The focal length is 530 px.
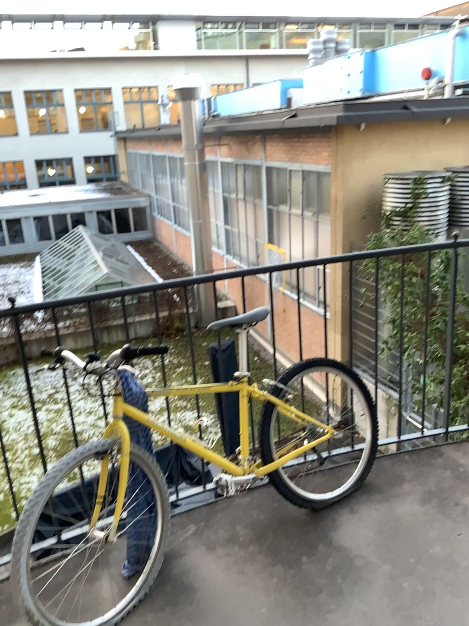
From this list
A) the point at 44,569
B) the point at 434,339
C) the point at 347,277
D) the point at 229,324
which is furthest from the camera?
the point at 434,339

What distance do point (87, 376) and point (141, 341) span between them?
0.28m

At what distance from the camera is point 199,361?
2106 mm

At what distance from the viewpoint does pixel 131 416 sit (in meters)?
1.90

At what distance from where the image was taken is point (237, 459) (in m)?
2.14

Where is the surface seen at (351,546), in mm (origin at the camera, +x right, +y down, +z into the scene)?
(455, 907, 2075)

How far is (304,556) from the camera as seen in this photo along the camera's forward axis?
204cm

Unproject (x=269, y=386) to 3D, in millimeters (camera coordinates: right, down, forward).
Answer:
(151, 318, 2299)

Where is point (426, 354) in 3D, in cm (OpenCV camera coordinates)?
(93, 20, 258)

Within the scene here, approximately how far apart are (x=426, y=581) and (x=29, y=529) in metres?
1.37

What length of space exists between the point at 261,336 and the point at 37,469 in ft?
3.36

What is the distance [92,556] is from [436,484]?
151 cm

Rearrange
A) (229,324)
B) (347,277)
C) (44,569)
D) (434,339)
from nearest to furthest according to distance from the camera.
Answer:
(44,569), (229,324), (347,277), (434,339)

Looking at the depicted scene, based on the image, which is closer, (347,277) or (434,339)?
(347,277)

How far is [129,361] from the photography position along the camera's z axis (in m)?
1.93

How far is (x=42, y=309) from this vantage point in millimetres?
1893

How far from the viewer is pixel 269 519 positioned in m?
2.24

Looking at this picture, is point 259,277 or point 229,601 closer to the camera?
point 229,601

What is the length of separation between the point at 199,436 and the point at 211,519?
421 millimetres

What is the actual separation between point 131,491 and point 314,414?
0.90 m

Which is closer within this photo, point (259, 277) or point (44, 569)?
point (44, 569)

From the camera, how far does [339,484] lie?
2.43m

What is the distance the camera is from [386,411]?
266 cm
